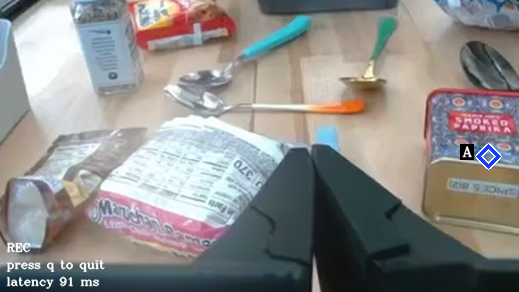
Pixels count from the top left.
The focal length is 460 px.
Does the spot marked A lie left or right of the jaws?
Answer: Right
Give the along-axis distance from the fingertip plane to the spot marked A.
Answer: 125 mm
